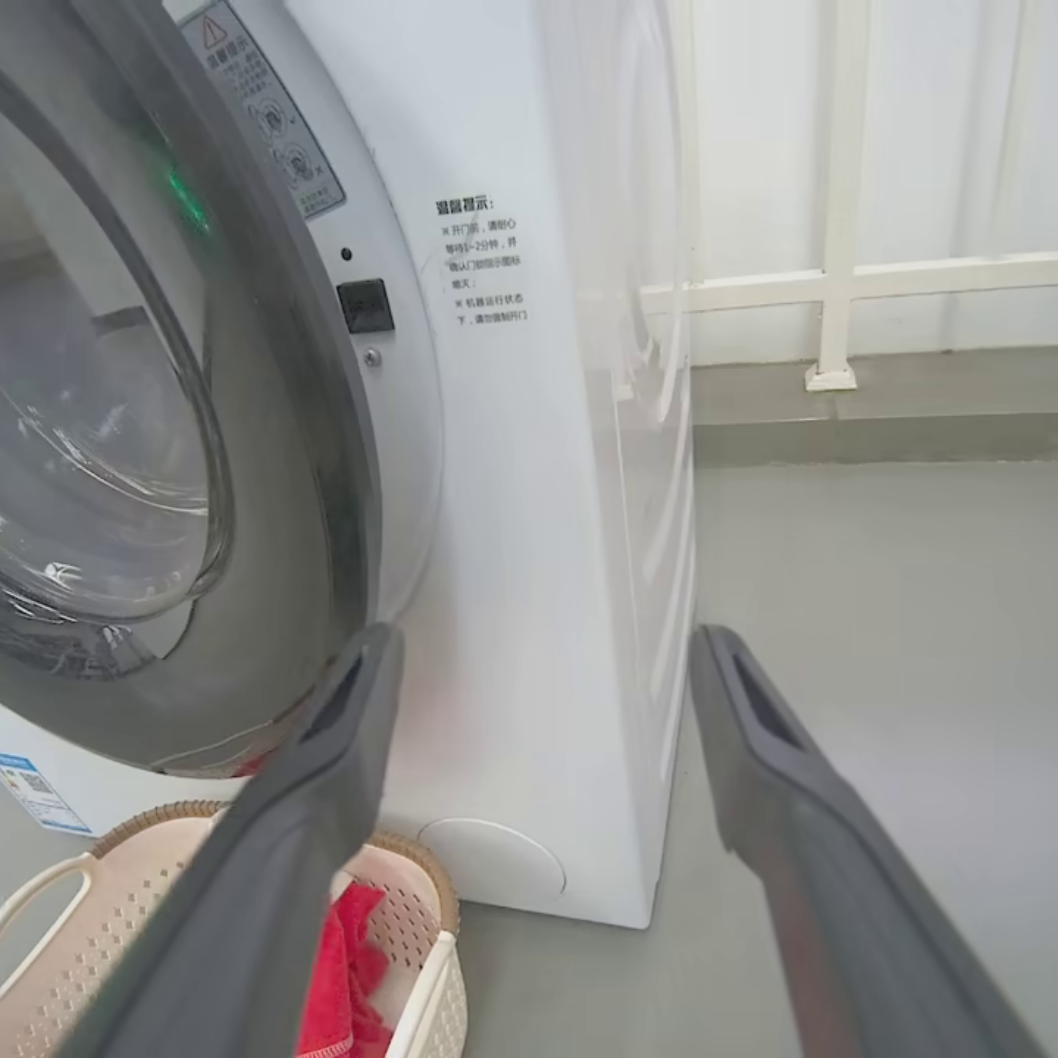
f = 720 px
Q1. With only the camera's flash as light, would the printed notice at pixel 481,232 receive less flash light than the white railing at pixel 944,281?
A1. no

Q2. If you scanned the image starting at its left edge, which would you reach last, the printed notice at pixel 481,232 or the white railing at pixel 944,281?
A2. the white railing

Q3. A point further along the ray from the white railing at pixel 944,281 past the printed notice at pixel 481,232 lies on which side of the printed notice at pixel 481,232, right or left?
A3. left

